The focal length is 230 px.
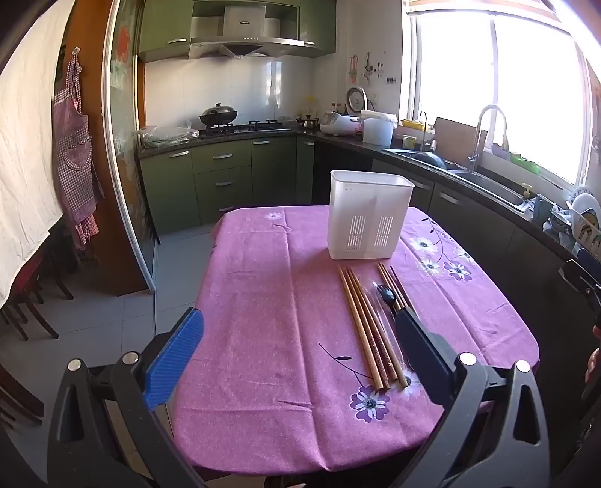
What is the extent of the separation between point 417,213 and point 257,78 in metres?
2.115

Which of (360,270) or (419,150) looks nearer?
(360,270)

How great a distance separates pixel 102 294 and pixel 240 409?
5.491ft

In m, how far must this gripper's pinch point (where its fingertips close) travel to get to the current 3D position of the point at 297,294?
0.237

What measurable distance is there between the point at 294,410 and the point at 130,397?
0.216 m

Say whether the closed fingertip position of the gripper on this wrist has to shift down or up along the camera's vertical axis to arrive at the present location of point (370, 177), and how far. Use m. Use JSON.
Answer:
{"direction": "up", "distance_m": 0.162}

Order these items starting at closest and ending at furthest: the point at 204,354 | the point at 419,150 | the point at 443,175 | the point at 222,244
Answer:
1. the point at 204,354
2. the point at 222,244
3. the point at 443,175
4. the point at 419,150

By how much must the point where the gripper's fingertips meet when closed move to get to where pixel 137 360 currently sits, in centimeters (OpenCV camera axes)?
(-5.7, 0.6, -7.0)

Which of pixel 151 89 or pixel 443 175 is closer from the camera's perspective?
pixel 443 175

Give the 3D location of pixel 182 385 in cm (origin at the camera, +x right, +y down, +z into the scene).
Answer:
(-14.1, 16.9, 21.8)

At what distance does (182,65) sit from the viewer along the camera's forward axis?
142.6cm

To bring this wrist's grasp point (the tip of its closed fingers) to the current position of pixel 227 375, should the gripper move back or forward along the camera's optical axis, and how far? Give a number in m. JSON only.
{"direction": "forward", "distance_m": 0.109}

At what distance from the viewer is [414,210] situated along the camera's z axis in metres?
0.664

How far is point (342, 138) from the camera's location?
1425 mm

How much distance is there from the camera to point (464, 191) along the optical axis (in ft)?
2.335

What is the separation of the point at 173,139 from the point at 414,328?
6.164 feet

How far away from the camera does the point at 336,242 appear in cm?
41.6

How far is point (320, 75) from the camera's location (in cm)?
194.5

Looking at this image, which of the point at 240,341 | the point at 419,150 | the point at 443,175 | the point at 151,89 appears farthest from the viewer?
the point at 151,89

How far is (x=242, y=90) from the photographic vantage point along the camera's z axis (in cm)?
183.5

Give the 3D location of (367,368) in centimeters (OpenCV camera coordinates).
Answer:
(8.7, 15.4, 25.2)

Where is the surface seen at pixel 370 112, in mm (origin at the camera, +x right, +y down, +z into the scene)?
(451, -844, 1228)

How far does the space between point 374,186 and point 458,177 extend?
73.5 centimetres

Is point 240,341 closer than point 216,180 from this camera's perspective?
Yes

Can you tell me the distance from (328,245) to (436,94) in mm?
1665

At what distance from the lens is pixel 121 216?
3.122 feet

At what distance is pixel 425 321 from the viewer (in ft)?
1.017
